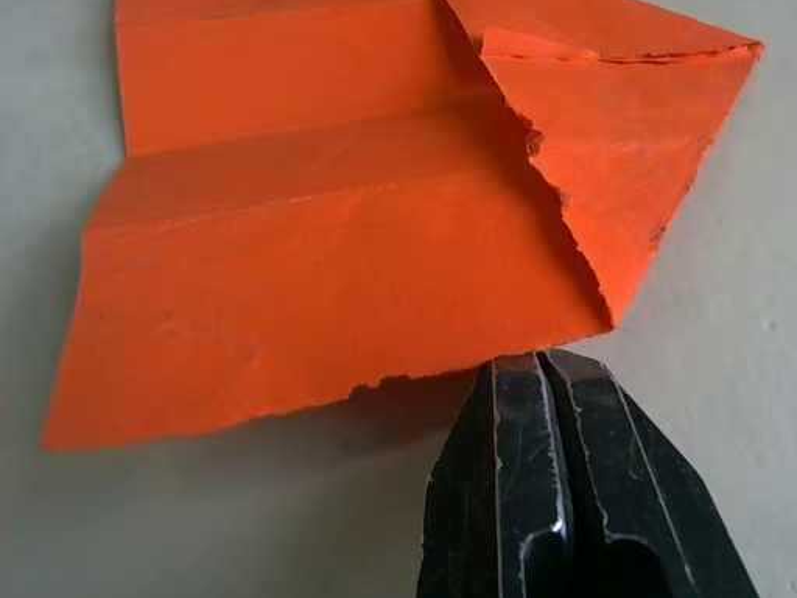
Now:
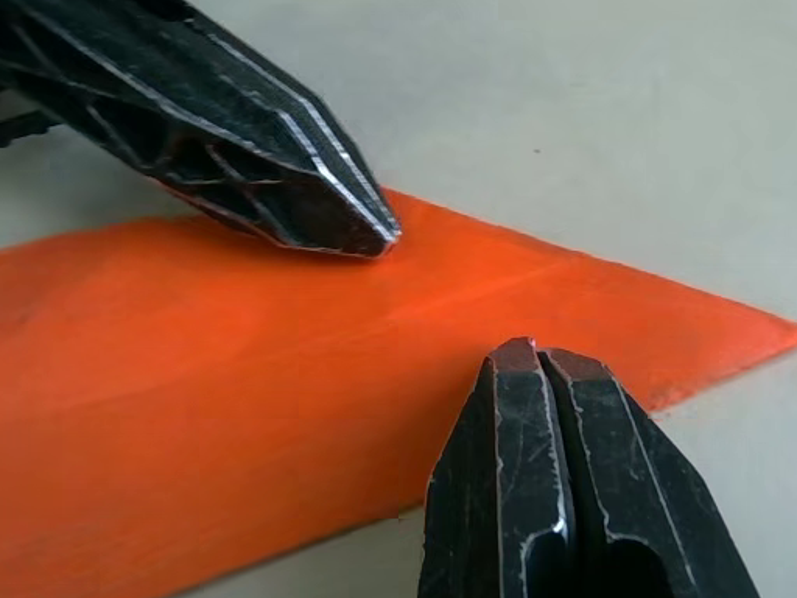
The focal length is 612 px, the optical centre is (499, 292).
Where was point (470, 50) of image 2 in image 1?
out of view
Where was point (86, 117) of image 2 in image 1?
out of view
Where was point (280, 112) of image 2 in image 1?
out of view
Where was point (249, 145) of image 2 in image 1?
out of view
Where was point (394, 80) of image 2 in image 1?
out of view
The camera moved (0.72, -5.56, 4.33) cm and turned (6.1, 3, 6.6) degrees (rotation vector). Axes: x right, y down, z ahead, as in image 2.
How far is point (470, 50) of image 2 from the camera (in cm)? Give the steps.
In image 1: out of view, so can't triangulate
Depth by eye: about 16.6 cm
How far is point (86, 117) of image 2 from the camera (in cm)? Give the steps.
In image 1: out of view, so can't triangulate
Depth by eye: about 9.9 cm
